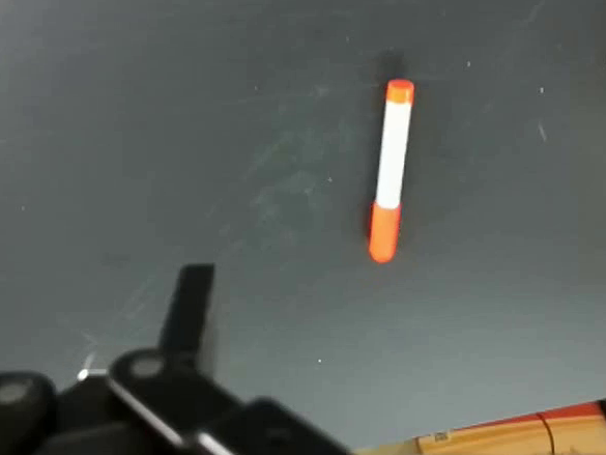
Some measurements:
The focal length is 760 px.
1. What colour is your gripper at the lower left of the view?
Your gripper is black.
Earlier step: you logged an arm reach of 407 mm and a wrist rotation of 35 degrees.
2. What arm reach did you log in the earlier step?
The arm reach you logged was 407 mm.
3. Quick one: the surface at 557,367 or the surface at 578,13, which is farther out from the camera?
the surface at 557,367
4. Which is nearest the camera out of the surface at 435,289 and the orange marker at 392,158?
the orange marker at 392,158
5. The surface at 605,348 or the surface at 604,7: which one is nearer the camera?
the surface at 604,7
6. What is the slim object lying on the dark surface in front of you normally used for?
It is normally used for writing or drawing.
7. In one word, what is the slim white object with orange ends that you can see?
Marker
